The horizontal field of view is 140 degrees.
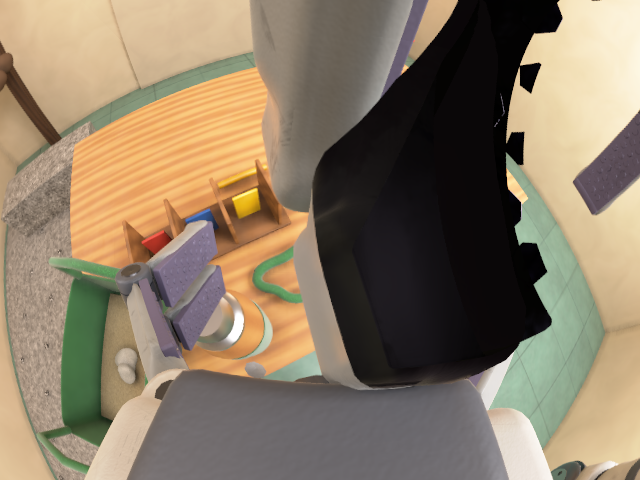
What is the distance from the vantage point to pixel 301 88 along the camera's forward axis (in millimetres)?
22

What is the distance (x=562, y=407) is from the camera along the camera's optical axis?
1.067m

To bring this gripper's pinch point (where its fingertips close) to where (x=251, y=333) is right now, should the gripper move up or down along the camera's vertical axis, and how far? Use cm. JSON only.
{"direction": "down", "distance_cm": 8.3}

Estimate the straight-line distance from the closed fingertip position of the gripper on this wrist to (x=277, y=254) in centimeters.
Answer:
40.5

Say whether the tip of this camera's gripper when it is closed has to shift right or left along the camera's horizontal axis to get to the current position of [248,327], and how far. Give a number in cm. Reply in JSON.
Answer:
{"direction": "left", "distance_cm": 7.6}

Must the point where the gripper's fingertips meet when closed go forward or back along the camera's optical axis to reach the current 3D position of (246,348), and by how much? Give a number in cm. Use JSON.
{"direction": "forward", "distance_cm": 11.6}

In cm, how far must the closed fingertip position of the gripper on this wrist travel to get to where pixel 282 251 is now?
40.6

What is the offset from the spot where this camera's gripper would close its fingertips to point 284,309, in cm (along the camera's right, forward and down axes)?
(-7.3, 35.3, 12.1)

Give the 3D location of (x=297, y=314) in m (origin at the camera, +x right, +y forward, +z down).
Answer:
(-0.043, 0.484, 0.142)

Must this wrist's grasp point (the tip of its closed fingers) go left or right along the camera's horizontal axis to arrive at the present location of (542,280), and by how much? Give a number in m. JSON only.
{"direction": "right", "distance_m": 1.656}

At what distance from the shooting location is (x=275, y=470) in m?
0.013

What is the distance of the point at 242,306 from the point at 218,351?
0.051 metres

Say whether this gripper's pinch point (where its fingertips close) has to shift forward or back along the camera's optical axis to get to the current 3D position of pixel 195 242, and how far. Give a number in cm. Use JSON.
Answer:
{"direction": "back", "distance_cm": 2.4}

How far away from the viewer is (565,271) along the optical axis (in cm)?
151.7

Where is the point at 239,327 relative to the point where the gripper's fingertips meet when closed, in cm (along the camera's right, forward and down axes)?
(-7.7, 8.4, 6.6)

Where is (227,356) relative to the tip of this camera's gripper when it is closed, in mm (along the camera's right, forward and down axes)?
(-101, 109, 109)

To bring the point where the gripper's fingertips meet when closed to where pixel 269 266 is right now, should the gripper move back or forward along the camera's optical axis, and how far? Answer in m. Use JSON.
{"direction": "forward", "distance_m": 0.366}

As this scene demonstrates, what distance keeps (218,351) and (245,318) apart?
4.2 centimetres

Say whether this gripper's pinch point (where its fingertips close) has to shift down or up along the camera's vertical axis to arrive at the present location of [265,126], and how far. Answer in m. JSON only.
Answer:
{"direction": "up", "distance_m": 0.030}

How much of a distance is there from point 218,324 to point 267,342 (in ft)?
0.634
